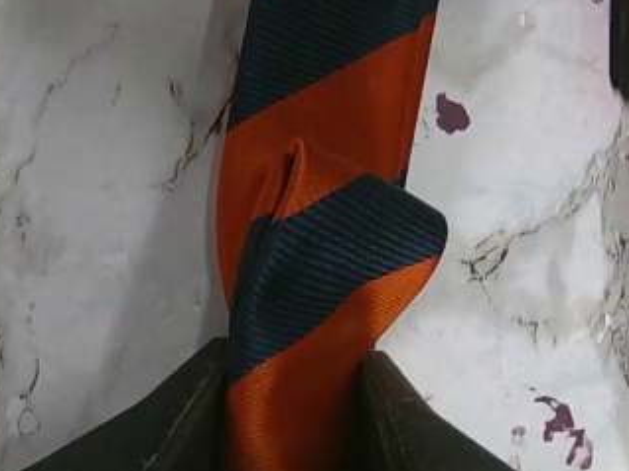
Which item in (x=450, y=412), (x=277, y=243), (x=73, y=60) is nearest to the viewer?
(x=277, y=243)

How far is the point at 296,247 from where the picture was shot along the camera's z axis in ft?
0.39

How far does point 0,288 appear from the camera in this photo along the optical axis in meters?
0.14

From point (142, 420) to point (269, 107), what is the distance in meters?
0.06

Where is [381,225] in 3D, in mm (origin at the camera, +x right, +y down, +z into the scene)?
(11, -2, 127)

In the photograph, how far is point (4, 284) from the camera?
0.14 metres

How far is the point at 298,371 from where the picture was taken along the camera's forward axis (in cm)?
11.8

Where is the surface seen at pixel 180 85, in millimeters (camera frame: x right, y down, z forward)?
(-25, -28, 147)

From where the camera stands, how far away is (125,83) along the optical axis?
14.3 cm

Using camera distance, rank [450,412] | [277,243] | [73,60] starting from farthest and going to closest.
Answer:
[450,412]
[73,60]
[277,243]

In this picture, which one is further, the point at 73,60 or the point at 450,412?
the point at 450,412

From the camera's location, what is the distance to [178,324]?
0.15 m

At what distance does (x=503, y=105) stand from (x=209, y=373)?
94mm

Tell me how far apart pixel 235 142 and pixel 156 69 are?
0.02m

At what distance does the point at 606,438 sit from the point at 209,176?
0.12 meters

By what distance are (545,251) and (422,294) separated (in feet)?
0.11

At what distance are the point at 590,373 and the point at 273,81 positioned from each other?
109 mm

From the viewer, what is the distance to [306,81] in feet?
0.46

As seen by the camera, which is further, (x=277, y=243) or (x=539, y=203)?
(x=539, y=203)

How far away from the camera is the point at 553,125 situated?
181 mm

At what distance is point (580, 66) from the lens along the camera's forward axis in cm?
18.3

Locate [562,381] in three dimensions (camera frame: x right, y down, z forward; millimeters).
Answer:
(60, 35, 185)
